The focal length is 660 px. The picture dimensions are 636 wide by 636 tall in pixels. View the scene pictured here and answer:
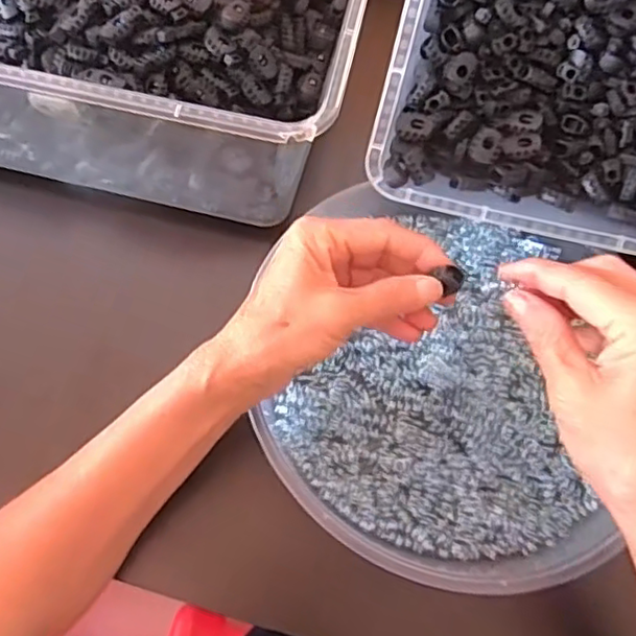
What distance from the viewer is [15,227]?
51.4 cm

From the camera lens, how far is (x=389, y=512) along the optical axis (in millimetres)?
373

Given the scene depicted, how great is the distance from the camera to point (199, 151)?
1.262 feet

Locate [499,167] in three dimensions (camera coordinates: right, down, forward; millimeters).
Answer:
(104, -89, 388)

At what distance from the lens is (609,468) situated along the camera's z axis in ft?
0.919

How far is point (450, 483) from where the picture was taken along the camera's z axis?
375 millimetres

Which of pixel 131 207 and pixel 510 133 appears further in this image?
pixel 131 207

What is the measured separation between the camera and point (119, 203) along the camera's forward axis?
560 millimetres

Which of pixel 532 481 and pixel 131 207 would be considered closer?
pixel 532 481

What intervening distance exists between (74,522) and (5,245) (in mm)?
291

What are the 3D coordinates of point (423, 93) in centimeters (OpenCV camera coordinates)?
(6.3, -13.6, 39.2)

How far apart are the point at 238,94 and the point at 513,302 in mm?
205

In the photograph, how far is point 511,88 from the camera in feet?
1.291

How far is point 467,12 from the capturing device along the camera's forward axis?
0.384m

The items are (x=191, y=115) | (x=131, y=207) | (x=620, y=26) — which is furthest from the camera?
(x=131, y=207)

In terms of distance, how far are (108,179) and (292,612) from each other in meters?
0.291

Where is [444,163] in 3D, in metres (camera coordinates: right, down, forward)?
(0.075, -0.094, 0.397)

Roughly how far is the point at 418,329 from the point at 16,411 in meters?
0.364

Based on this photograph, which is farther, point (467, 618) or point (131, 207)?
point (131, 207)

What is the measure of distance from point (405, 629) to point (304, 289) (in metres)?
0.220

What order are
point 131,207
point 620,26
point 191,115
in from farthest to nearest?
point 131,207 → point 620,26 → point 191,115

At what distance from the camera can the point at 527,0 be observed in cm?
38.5

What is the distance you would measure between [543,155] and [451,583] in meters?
0.240
